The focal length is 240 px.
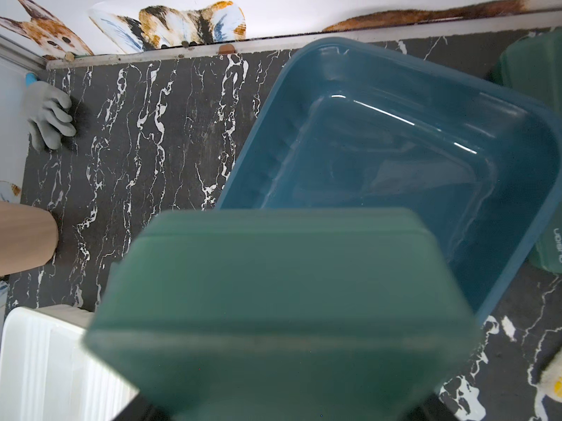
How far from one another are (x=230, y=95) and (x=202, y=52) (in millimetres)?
105

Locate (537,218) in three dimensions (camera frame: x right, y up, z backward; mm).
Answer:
(186, -5, -164)

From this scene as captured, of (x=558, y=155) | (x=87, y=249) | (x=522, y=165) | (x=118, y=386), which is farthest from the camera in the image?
(x=87, y=249)

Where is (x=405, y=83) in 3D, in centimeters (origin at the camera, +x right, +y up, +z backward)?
(11.5, 10.9, -21.3)

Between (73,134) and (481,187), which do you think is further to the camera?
(73,134)

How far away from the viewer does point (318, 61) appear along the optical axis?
23.6 centimetres

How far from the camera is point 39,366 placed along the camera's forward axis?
0.40m

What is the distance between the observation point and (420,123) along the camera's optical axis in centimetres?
24.8

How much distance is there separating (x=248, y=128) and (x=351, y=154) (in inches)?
5.97

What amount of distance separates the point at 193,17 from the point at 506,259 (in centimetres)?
47.6

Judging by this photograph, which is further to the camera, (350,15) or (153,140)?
(153,140)

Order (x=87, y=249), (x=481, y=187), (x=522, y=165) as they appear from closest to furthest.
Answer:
1. (x=522, y=165)
2. (x=481, y=187)
3. (x=87, y=249)

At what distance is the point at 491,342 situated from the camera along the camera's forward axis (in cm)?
22.3

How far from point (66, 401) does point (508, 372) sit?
0.57 meters

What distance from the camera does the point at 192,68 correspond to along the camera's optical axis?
38.6 cm

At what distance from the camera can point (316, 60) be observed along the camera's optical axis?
0.23 metres

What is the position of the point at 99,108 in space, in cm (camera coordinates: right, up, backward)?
(-34.3, 18.0, -46.5)

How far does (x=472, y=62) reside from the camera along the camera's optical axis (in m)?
0.24

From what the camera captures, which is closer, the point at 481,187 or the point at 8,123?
the point at 481,187

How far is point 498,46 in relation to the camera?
9.37 inches

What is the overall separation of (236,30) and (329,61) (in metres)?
0.21

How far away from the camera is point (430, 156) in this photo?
25.0 centimetres

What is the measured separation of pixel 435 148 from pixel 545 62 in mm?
105
